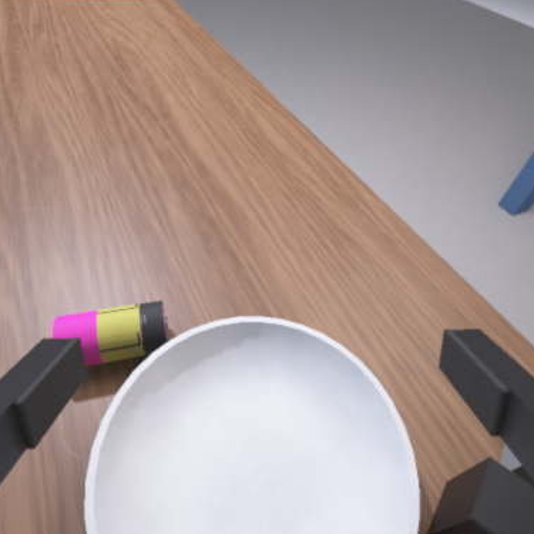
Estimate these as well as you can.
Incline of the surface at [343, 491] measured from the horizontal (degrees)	20
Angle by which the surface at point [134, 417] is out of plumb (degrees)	42
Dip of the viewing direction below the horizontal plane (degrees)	48
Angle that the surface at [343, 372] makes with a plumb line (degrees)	38
